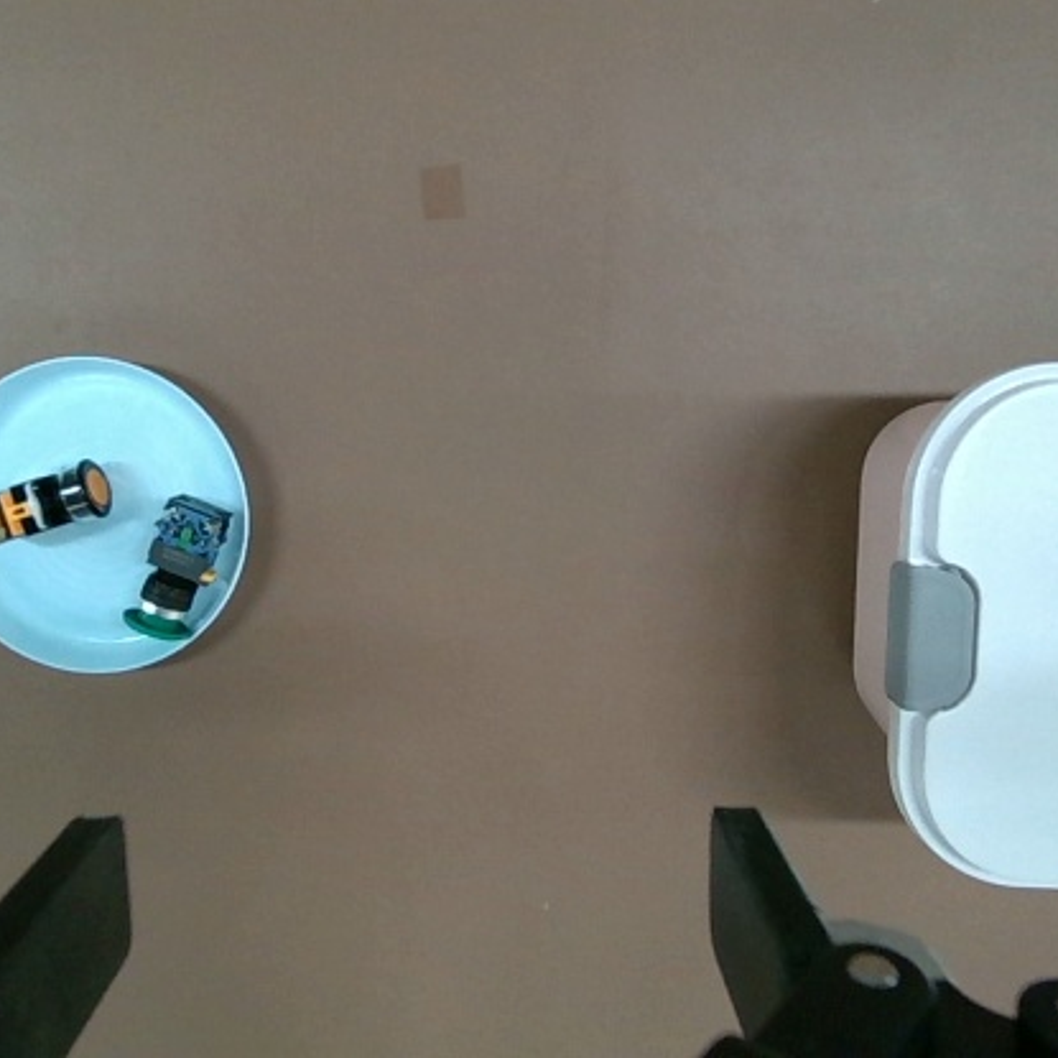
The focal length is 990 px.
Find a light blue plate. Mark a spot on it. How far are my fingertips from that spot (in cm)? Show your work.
Where the fingertips would meet: pixel (425, 830), depth ≈ 16.4 cm
Light blue plate: pixel (52, 592), depth ≈ 59.1 cm
Forward = object depth - fingertip depth = 59.1 - 16.4 = 42.7 cm
Right of the fingertips ≈ -25.1 cm
Down from the fingertips ≈ 1.9 cm
Distance = √(forward² + right² + down²) = √(42.7² + (-25.1)² + 1.9²) = 49.6 cm
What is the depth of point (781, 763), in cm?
59.5
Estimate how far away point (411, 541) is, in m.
0.586
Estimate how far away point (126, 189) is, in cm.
56.8
